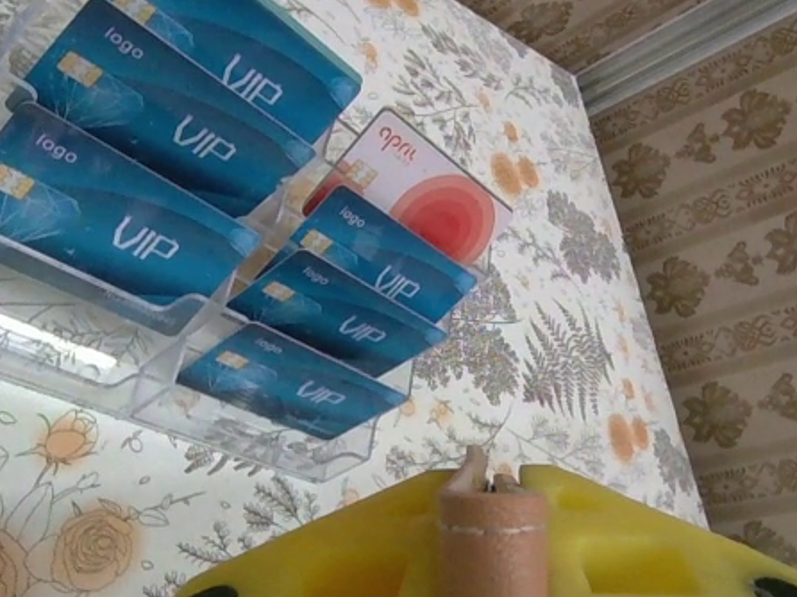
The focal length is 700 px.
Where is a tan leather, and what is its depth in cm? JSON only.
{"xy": [494, 531], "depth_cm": 6.0}
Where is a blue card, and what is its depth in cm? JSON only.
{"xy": [108, 75], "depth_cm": 22.0}
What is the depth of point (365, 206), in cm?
27.6
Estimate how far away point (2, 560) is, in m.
0.22
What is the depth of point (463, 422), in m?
0.42
